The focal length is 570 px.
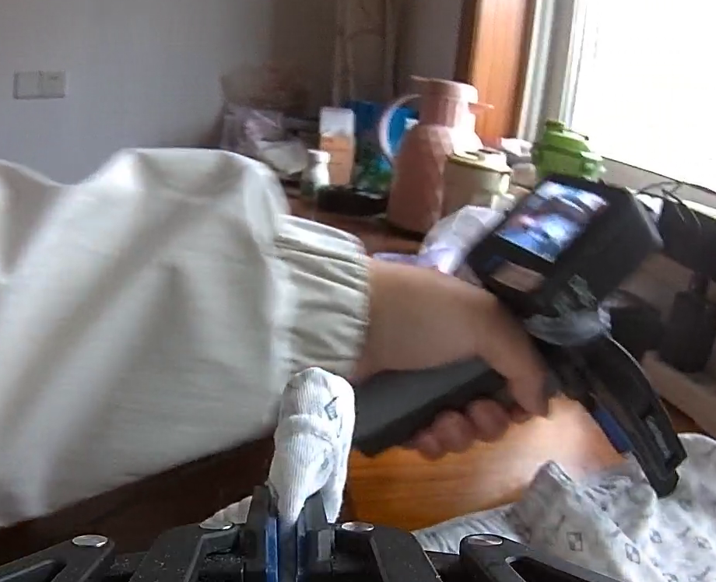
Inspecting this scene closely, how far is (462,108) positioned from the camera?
839 mm

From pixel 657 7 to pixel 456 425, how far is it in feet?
2.862

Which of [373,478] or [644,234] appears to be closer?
[644,234]

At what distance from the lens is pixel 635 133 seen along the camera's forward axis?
87.1 centimetres

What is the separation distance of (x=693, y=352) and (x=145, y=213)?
1.627ft

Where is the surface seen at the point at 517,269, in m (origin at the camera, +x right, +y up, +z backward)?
(0.074, 0.011, -0.266)

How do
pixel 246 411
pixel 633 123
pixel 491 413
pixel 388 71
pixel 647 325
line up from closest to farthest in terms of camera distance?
pixel 246 411
pixel 491 413
pixel 647 325
pixel 633 123
pixel 388 71

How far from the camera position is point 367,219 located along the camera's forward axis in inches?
37.40

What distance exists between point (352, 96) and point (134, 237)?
129.7 cm

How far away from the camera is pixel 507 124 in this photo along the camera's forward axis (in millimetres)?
1100

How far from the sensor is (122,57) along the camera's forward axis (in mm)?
1588

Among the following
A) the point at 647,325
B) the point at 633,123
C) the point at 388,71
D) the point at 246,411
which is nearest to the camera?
the point at 246,411

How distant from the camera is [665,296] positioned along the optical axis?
571 millimetres

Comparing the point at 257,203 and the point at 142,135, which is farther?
the point at 142,135

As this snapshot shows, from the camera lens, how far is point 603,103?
943 millimetres

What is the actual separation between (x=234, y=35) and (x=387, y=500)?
1623 mm

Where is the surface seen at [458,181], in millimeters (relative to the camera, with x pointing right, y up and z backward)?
(134, 145, -763)

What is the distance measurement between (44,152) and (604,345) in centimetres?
181.5

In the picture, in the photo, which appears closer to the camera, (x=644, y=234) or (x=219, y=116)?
(x=644, y=234)

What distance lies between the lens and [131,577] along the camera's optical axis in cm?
6.9

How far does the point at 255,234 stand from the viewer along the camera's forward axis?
21.8 centimetres

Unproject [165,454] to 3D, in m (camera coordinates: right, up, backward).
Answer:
(-0.071, -0.060, -0.204)

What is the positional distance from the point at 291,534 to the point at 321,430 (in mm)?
21
